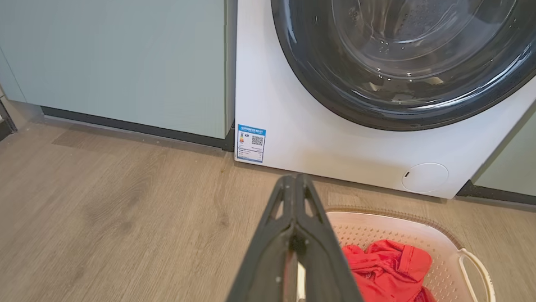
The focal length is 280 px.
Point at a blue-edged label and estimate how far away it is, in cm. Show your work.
Location: (251, 135)
Endpoints: (237, 142), (264, 145)
Size in the image = √((264 - 237)² + (145 - 142)²) = 27 px
Physical size ≈ 6.9 cm
Distance from the camera = focal length · physical size / size in the image = 280 · 6.9 / 27 = 71.6 cm
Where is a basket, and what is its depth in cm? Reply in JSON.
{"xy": [361, 228], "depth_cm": 53.6}
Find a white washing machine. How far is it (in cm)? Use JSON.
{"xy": [404, 48], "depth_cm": 51.6}
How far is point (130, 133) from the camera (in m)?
0.781
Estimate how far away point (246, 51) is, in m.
0.528
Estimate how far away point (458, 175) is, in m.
0.696
